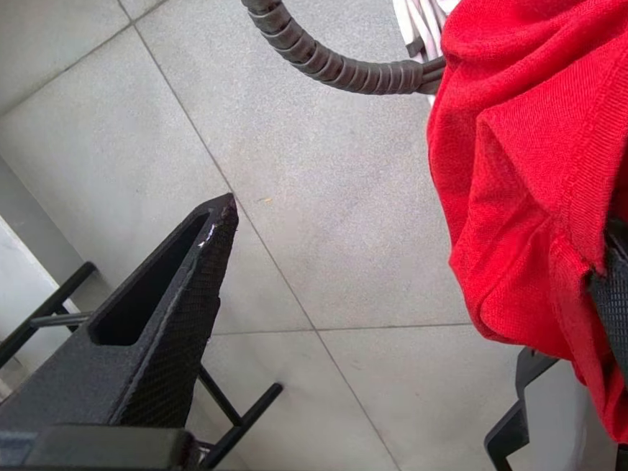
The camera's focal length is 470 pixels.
What is the Euclidean distance between the spot at (420, 277) and the spot at (96, 251) in mm? -> 808 mm
whats closer to the camera the spot at (90, 272) or the spot at (444, 406) -> the spot at (444, 406)
Do you think the spot at (420, 277) or the spot at (268, 426) is closer to the camera? -> the spot at (420, 277)
Which is farther away in this picture, the spot at (96, 251) or the spot at (263, 187)? -> the spot at (96, 251)
how far apart the spot at (268, 426) and the spot at (242, 258)
Answer in mm. -> 597 mm
